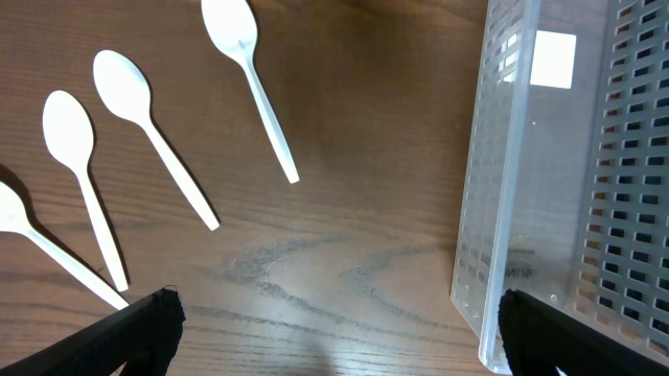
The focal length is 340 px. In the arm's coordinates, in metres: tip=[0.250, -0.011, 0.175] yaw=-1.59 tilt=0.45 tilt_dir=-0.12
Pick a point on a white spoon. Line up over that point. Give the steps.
White spoon: pixel (68, 130)
Spot straight below the gripper: (323, 226)
Error right in the picture: about -0.206 m
Error up in the picture: about 0.076 m
Picture right, in the arm's axes = (cos(yaw), sin(yaw)) = (cos(-1.59), sin(-1.59)) = (-0.019, -1.000)
Picture up, in the arm's axes = (-sin(yaw), cos(yaw)) = (1.000, -0.019)
Move = error right * picture right + error up * picture up = -0.206 * (-0.019, -1.000) + 0.076 * (1.000, -0.019) = (0.080, 0.205) m
New position = tip + move = (0.250, -0.011) + (0.080, 0.205) = (0.330, 0.194) m
Length of the move = sqrt(0.080^2 + 0.205^2) = 0.220 m
Lined up before the move (within 0.02 m)? 0.220 >= 0.02, so no
